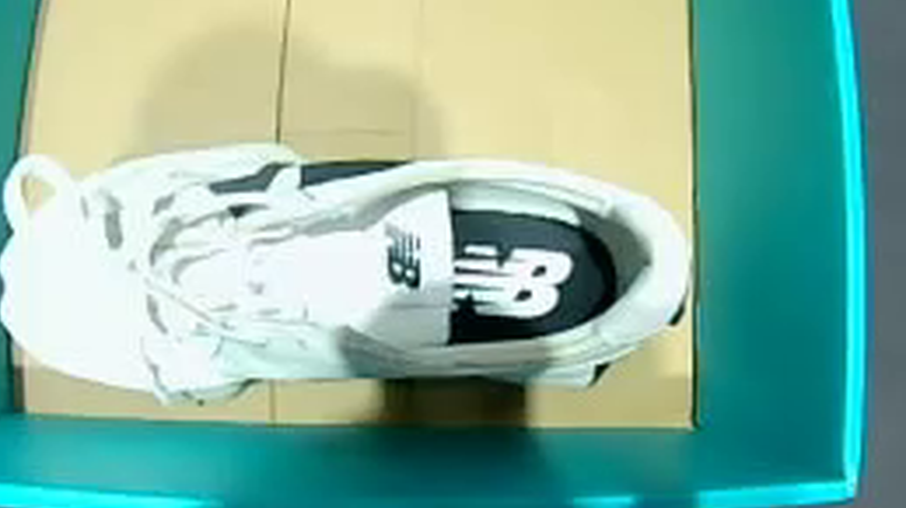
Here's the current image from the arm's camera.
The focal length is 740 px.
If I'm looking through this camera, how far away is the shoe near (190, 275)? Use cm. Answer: Approx. 24.6 cm.
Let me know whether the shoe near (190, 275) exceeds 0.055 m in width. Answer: Yep.
